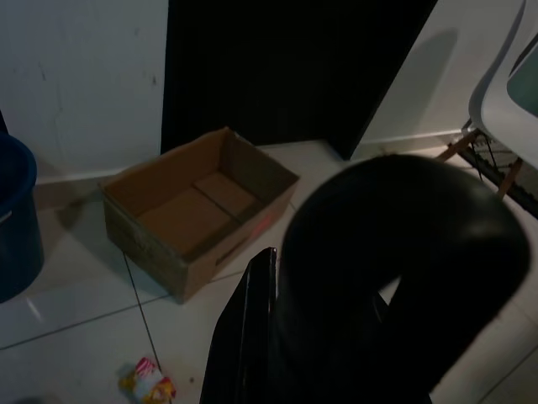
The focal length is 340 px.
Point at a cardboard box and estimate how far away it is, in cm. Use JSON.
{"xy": [203, 181], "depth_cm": 113.8}
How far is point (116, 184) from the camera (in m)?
0.82
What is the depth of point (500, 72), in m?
1.06
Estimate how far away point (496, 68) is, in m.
1.04
